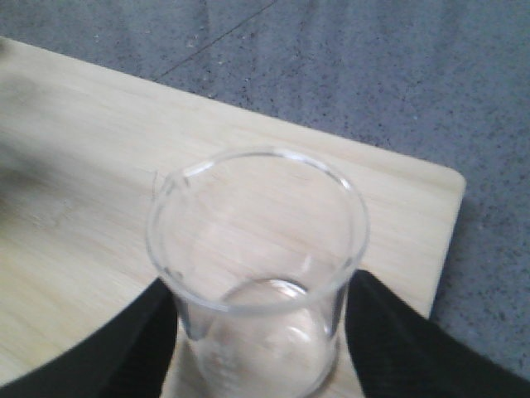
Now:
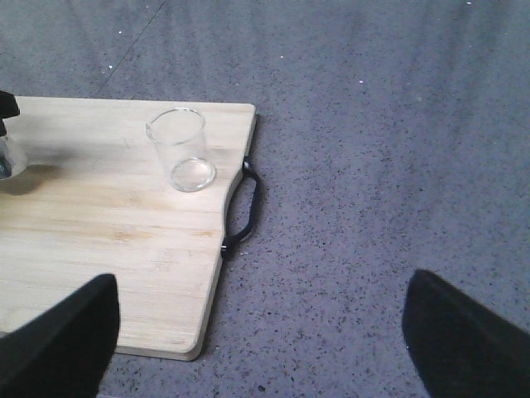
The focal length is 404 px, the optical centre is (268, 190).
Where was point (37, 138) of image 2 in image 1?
[8, 125]
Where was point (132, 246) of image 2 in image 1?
out of view
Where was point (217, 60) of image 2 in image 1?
[382, 68]
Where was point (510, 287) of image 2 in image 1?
out of view
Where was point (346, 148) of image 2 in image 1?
out of view
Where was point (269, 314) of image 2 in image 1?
out of view
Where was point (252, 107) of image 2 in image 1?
[460, 180]
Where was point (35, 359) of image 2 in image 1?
on the gripper
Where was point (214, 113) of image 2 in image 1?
[364, 169]
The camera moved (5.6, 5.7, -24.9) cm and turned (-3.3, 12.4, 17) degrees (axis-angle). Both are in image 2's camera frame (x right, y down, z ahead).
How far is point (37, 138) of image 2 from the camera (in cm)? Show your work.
Same point in image 1: (8, 125)
Lens distortion: small
Corrected for the turn = (8, 125) rotated by (3.3, -12.4, -17) degrees = (-153, 196)
Disparity in x = -153 - 37 = -190 px
Pixels from centre = -153 - 268 = -421 px
Depth = (focal length * move right - pixels from centre * move ahead) / disparity = (404 * 5.6 - (-421) * (-24.9)) / (-190) = (2262.4 - 10482.9) / (-190) = -8220.5 / (-190) = 43.3 cm
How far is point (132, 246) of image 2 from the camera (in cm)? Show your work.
Same point in image 1: out of view, so can't triangulate
Depth: about 32.8 cm
